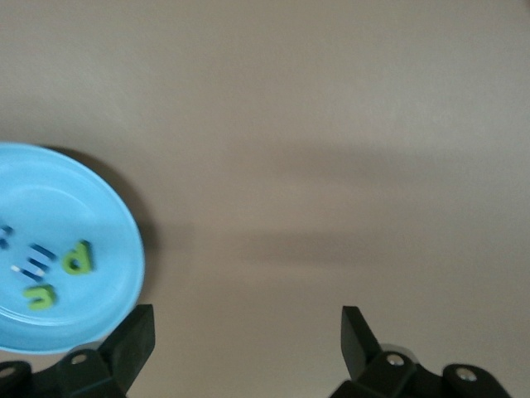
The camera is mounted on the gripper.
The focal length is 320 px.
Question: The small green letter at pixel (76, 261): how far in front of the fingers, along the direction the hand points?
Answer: About 143mm

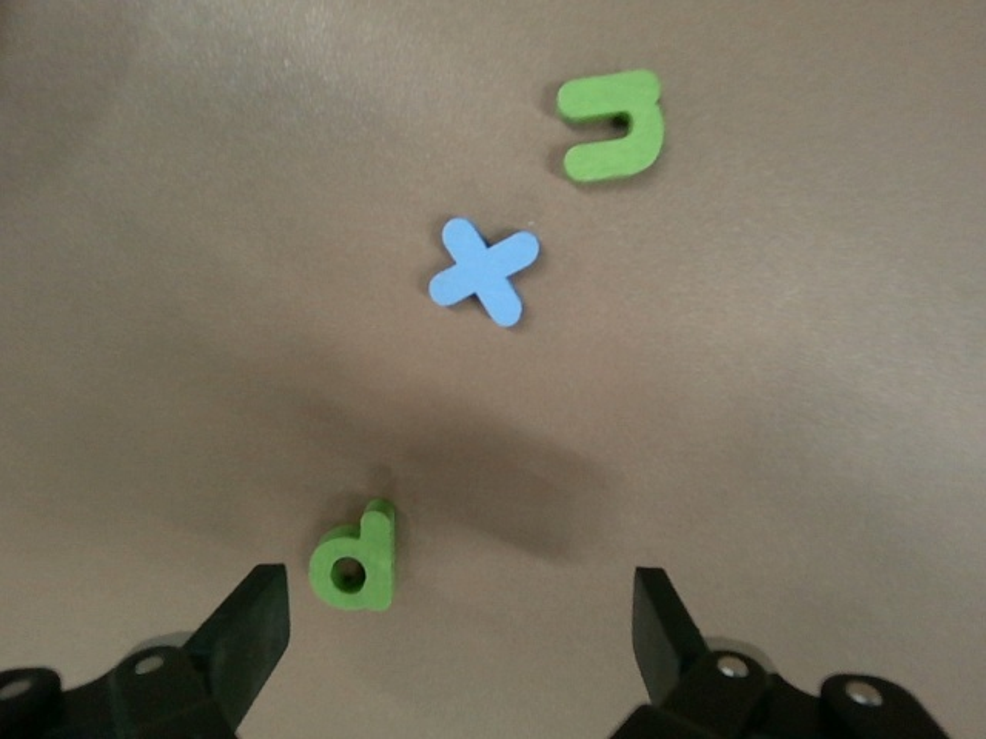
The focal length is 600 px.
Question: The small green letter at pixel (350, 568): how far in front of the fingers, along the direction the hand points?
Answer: About 15mm

